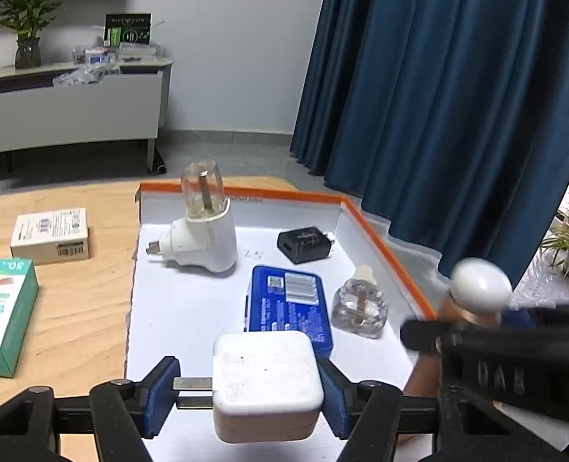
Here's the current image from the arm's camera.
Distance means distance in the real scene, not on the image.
Calculate the distance from the spot at pixel column 159, row 151 to the spot at pixel column 432, row 104.
Answer: 118.2 centimeters
How much distance lies between the spot at pixel column 448, row 2 and the spot at pixel column 511, row 367, point to point?
Answer: 136.3 centimeters
Now find how far the spot at pixel column 448, row 80 is from the spot at pixel column 199, row 73.
Answer: 110.9 centimeters
Judging by depth only, is the spot at pixel column 432, row 104 nearer to the viewer than the spot at pixel column 511, row 367? Answer yes or no.
Answer: no
